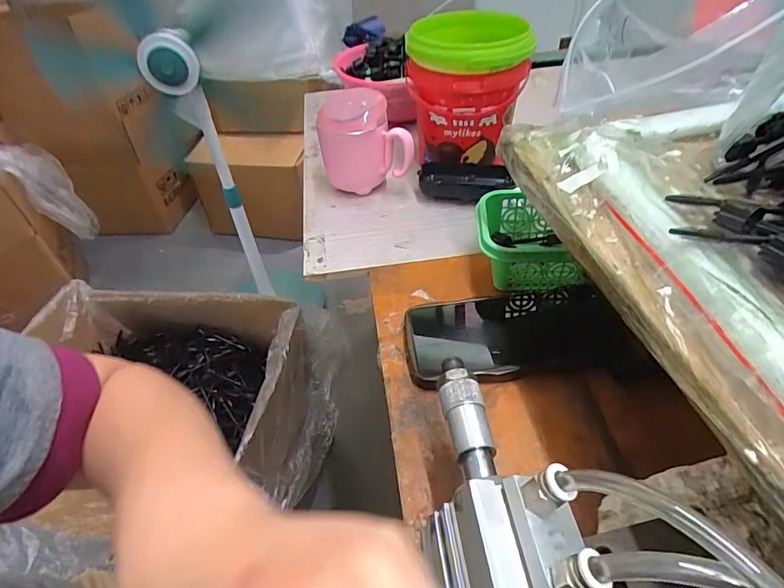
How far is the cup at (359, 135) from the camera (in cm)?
52.4
